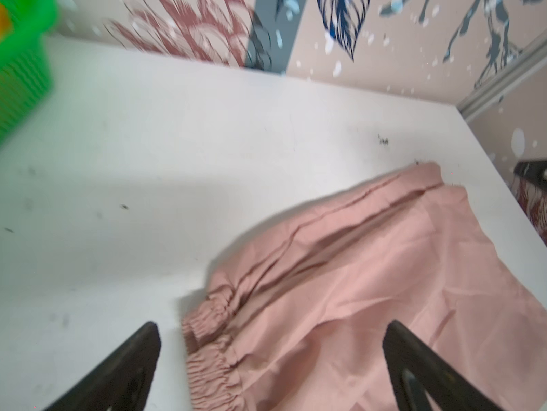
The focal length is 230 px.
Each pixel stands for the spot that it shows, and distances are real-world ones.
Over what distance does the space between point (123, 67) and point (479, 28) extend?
0.68 metres

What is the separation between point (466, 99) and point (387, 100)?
300 mm

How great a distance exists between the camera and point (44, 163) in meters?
0.25

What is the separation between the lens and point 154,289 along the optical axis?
9.29 inches

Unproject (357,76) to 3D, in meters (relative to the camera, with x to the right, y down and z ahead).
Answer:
(0.189, -0.271, 0.516)

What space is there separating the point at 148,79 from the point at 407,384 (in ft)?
1.39

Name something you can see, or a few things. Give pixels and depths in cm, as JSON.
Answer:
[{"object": "pink shorts", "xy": [370, 284], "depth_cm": 28.6}]

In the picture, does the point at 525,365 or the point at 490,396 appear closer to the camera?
the point at 490,396

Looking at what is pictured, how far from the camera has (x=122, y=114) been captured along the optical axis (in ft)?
1.00

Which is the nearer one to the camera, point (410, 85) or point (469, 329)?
point (469, 329)

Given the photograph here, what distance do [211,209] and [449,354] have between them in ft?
1.10

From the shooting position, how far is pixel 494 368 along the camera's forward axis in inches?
12.46

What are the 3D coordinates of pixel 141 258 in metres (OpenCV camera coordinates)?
(-0.140, 0.052, 0.244)

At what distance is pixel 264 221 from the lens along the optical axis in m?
0.31

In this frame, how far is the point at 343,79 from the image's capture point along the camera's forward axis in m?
0.51

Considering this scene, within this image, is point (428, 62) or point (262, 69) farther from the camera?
point (428, 62)

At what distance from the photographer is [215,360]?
199 millimetres

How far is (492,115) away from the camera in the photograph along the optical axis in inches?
24.53
